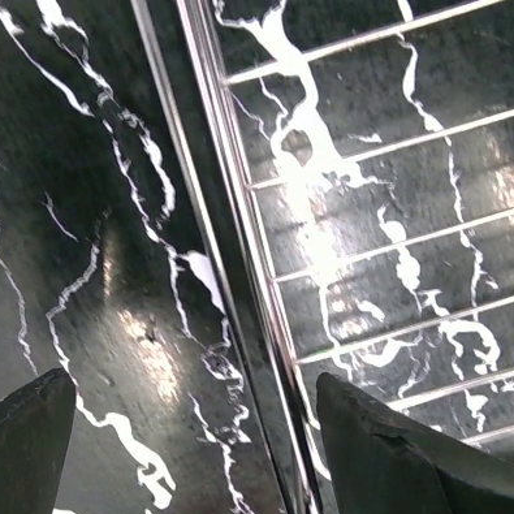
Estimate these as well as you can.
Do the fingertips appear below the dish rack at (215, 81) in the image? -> Yes.
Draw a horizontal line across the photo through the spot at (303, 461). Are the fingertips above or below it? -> Above.
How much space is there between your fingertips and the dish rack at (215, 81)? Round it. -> 10 centimetres.
